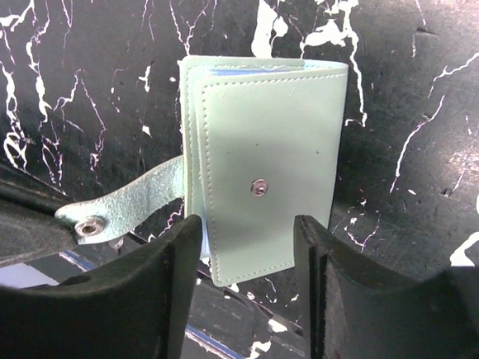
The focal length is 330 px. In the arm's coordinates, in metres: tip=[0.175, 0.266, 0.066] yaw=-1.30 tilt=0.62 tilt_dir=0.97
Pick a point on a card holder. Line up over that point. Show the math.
Card holder: at (263, 119)
Going straight down, the gripper lands at: (249, 217)
Offset right in the image ≈ 0.006 m
Offset up in the image ≈ 0.046 m
Image right, in the arm's axes = (cos(yaw), sin(yaw)) = (cos(-1.30), sin(-1.30)) = (0.267, -0.964)
Image up, in the arm's axes = (-sin(yaw), cos(yaw)) = (0.964, 0.267)
Move = offset right × image right + offset up × image up = 0.006 × (0.267, -0.964) + 0.046 × (0.964, 0.267) = (0.046, 0.006) m
Goal = tip + move = (0.175, 0.266) + (0.046, 0.006) = (0.221, 0.272) m
Length of the move = √(0.046² + 0.006²) = 0.046 m
Lined up before the move (within 0.02 m)? 0.046 ≥ 0.02, so no
